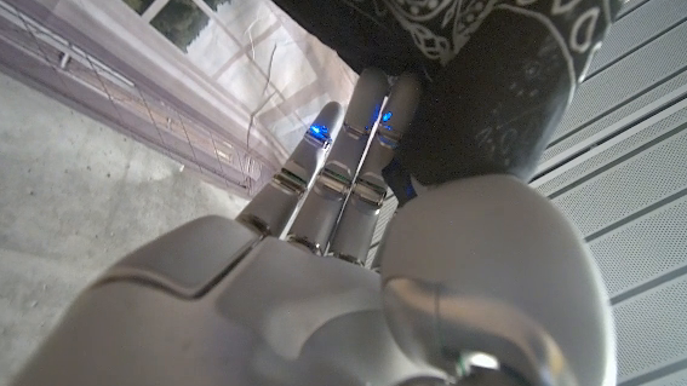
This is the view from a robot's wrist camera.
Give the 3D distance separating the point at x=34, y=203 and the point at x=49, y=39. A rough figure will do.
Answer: 25 cm
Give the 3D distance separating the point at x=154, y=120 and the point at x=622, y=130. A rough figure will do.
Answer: 170 cm
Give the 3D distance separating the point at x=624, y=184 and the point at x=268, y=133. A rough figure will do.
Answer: 138 cm
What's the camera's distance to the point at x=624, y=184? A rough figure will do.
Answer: 104 cm
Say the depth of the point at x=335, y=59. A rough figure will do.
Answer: 52 cm
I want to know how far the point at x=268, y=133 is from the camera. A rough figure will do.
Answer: 66 cm
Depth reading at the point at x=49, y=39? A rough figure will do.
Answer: 42 cm
